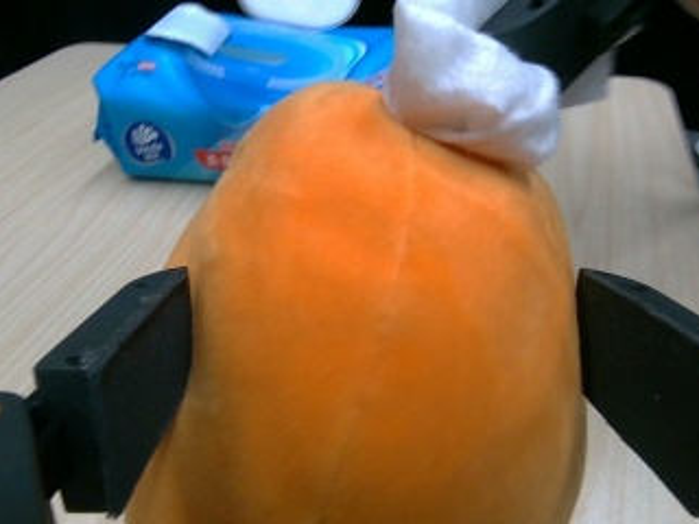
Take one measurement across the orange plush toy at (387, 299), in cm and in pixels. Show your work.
Physical span ≈ 6.7 cm
Opposite edges: (193, 299), (573, 299)
Apparent span = 573 - 193 = 380 px
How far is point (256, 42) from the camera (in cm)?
30.7
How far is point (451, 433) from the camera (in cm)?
6.9
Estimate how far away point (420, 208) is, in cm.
7.3
